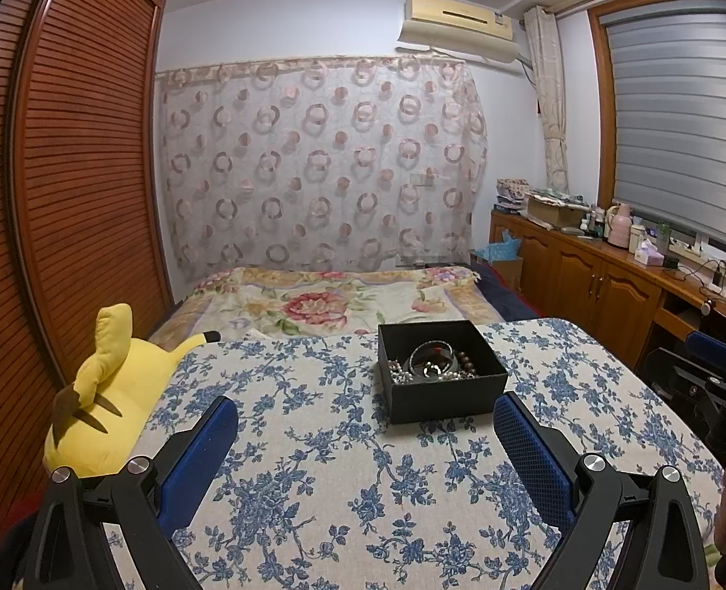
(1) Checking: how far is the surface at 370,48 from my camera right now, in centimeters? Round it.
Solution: 172 cm
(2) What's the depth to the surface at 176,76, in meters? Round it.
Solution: 1.55 m
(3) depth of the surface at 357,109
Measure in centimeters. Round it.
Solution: 189 cm
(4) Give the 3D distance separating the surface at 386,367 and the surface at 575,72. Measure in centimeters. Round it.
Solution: 248 cm
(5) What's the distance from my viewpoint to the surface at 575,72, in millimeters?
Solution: 1453 mm
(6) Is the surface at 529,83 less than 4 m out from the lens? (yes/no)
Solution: yes
